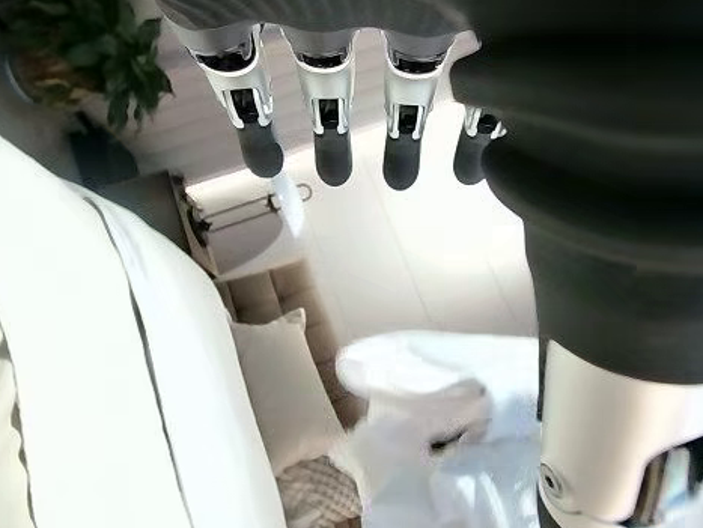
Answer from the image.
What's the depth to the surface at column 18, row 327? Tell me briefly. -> 64.0 cm.
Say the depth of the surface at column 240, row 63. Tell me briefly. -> Looks like 13.6 cm.
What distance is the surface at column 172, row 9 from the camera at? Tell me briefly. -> Close to 9.5 cm.
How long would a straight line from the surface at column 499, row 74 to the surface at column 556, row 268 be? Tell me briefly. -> I get 2.6 cm.
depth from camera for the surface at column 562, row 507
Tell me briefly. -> Approximately 7.8 cm.
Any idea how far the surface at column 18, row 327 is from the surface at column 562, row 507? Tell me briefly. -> 74.5 cm or so.
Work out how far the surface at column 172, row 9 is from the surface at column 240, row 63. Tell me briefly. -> approx 4.2 cm
